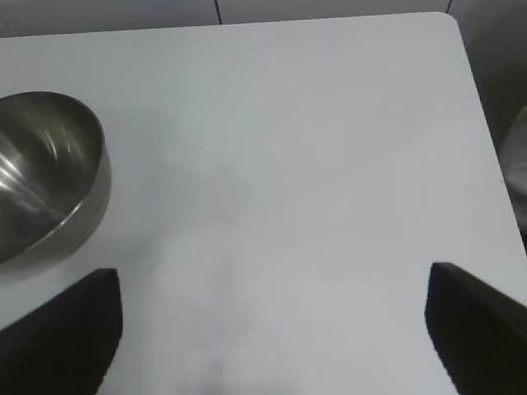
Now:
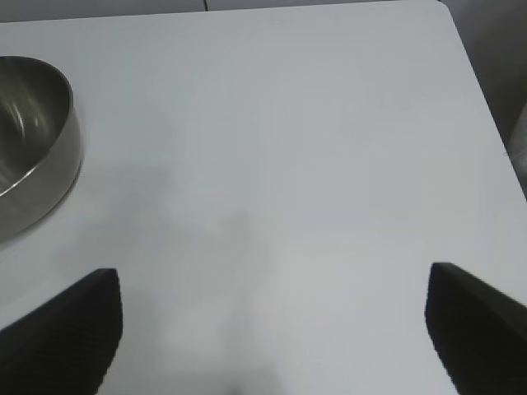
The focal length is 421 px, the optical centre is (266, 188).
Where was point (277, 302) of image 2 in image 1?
[290, 321]
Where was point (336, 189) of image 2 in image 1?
[342, 213]
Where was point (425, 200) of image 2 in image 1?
[423, 223]
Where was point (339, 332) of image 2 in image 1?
[343, 349]
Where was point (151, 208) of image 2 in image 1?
[177, 231]
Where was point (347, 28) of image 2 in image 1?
[355, 42]
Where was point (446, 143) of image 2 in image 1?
[445, 166]
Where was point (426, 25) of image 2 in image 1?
[433, 38]
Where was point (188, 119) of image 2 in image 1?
[206, 142]
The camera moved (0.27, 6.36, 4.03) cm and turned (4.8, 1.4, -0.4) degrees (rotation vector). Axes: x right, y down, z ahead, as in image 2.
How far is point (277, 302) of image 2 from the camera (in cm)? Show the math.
Match in image 1: (290, 321)
Lens distortion: small
Corrected for the turn = (290, 321) rotated by (-4.8, -1.4, 0.4) degrees = (279, 361)
Shift in y = 361 - 302 = 59 px
Pixels from centre = 361 - 188 = 173 px
Depth = (focal length × move down - pixels from centre × move ahead) / shift = (421 × 6.36 - 173 × 4.03) / 59 = (2677.56 - 697.19) / 59 = 1980.37 / 59 = 33.6 cm
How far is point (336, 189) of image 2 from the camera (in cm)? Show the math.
Match in image 1: (342, 213)
Lens distortion: small
Corrected for the turn = (342, 213) rotated by (-4.8, -1.4, 0.4) degrees = (332, 249)
Shift in y = 249 - 189 = 60 px
Pixels from centre = 249 - 188 = 61 px
Depth = (focal length × move down - pixels from centre × move ahead) / shift = (421 × 6.36 - 61 × 4.03) / 60 = (2677.56 - 245.83) / 60 = 2431.73 / 60 = 40.5 cm
